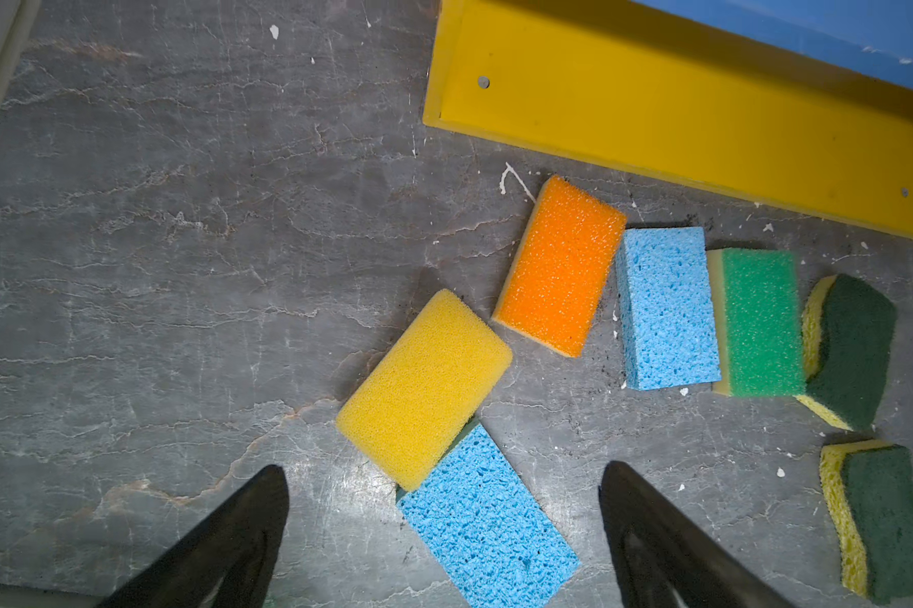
Input: Which is nearer the left edge of the frame, the orange sponge at pixel (560, 266) or the thick yellow sponge at pixel (422, 380)?
Output: the thick yellow sponge
Input: Which side of the gripper, right or left, faces away from the bright green sponge at pixel (758, 323) in the camera image?
Output: left
Input: Taking rightward in the camera view as positive, is the sideways position of the bright green sponge at pixel (758, 323) minus that of the gripper negative or positive?
Output: positive
Input: Which vertical line of a 3x3 composition grid lies closer to the wavy dark green sponge at pixel (850, 350): left or right?
Output: right
Input: Imagine looking back at the camera from the far side of the scene. Would the orange sponge at pixel (560, 266) be on your left or right compared to the thick yellow sponge at pixel (422, 380)?
Output: left
